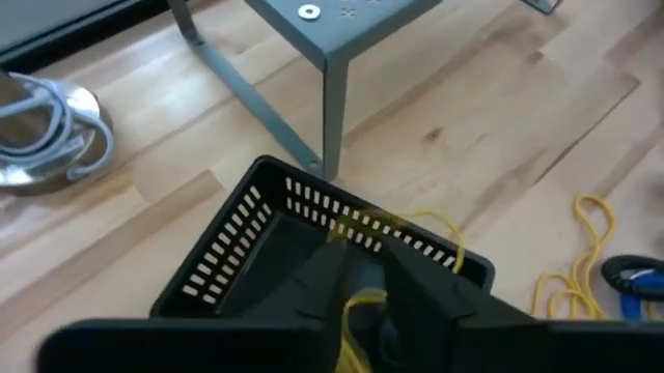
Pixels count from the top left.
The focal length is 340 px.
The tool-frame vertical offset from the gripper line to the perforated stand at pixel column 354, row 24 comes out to 7.3 cm up.
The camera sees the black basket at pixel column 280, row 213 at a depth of 24.6 cm.
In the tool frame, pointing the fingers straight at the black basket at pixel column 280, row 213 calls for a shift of 5.0 cm left and 4.5 cm down.
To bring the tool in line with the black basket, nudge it left.
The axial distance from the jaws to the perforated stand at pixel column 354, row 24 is 6.4 cm.
